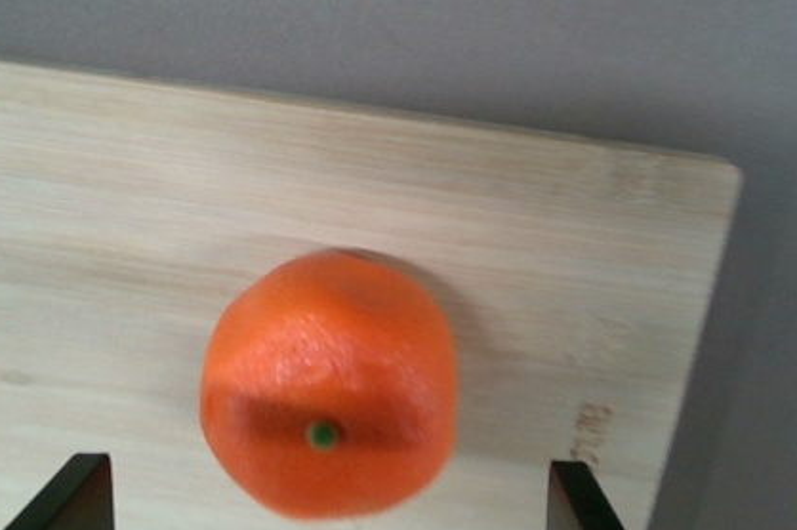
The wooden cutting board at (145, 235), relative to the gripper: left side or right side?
left
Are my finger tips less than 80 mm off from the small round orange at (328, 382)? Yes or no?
yes
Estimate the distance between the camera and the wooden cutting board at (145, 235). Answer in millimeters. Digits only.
236
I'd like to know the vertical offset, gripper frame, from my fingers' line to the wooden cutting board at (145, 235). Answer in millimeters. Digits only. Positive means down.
-51
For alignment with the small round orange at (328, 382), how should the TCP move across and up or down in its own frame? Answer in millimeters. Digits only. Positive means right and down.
(-2, -20)
